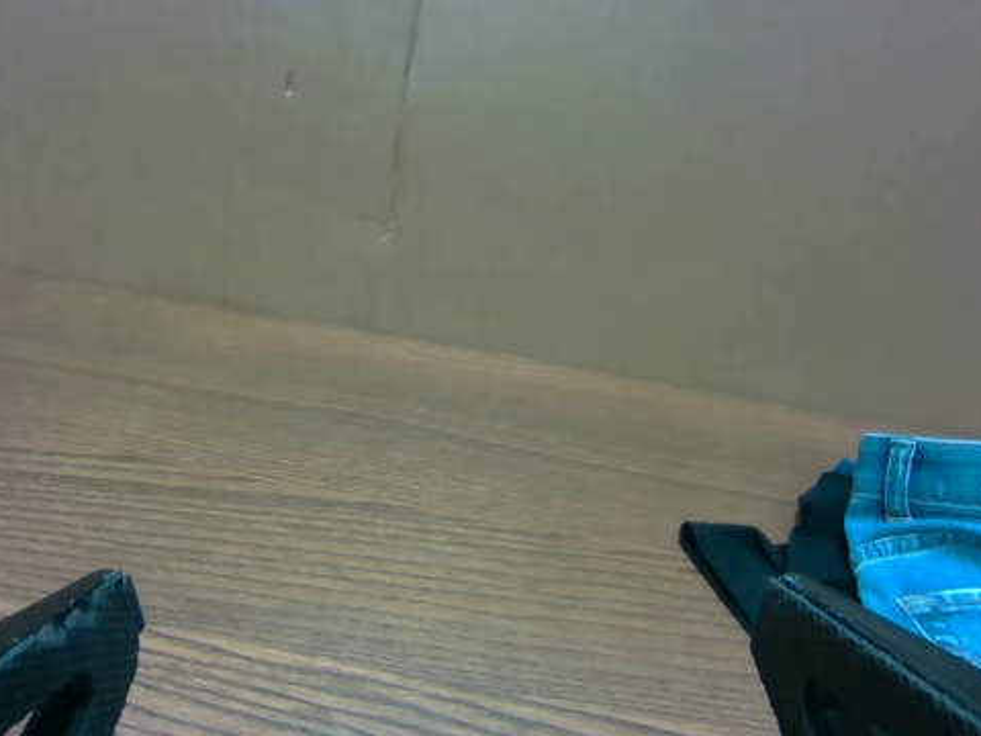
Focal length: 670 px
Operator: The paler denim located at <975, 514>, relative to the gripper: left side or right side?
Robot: Right!
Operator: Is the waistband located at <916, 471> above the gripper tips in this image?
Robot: Yep.
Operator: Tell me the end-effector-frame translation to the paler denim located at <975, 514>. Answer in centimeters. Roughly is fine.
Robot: The hand-frame displacement from the fingertips to the paler denim located at <975, 514> is 30 centimeters right, 16 centimeters down and 23 centimeters forward.
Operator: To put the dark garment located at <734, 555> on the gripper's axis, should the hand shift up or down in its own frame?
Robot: To aim directly at the dark garment located at <734, 555>, the end effector must shift, in its own frame, down.
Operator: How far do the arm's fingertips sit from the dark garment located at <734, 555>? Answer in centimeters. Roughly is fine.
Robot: Around 36 centimeters to the dark garment located at <734, 555>.
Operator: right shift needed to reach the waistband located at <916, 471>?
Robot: Yep
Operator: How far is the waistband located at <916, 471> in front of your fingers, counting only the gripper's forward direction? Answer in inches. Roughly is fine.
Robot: Close to 10 inches.
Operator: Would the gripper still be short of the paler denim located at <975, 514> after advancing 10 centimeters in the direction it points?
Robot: Yep
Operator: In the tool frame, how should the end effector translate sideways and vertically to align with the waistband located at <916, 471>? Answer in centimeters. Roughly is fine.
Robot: To line the gripper up with the waistband located at <916, 471> in its own frame, it should move 27 centimeters right and 14 centimeters down.
